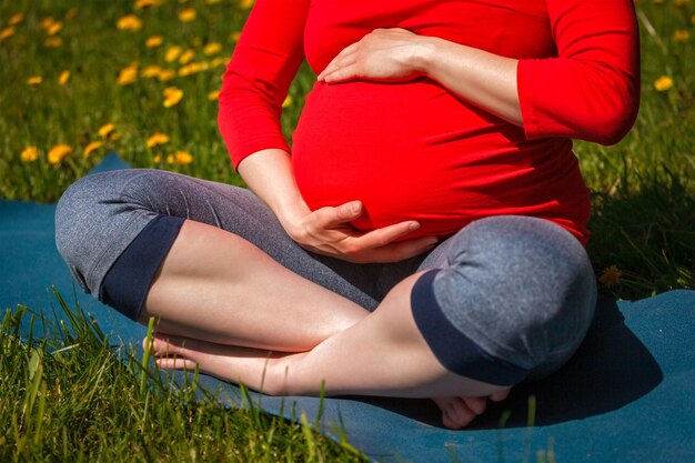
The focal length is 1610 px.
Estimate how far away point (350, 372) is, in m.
2.076
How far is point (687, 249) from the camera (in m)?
2.512
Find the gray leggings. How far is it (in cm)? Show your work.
Position in the image: (455, 302)
Edges: (60, 204), (588, 315)
Span in pixels = √((588 - 60)² + (315 - 204)²) = 540 px
True span ≈ 66.3 cm
Depth = focal length · true span / span in pixels = 1610 · 66.3 / 540 = 197.7 cm
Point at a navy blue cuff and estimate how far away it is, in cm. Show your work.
Position in the image: (456, 341)
Edges: (411, 292), (501, 384)
Span in pixels = √((501 - 411)² + (384 - 292)²) = 129 px
True span ≈ 15.7 cm
Depth = focal length · true span / span in pixels = 1610 · 15.7 / 129 = 195.9 cm
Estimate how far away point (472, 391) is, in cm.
201.9
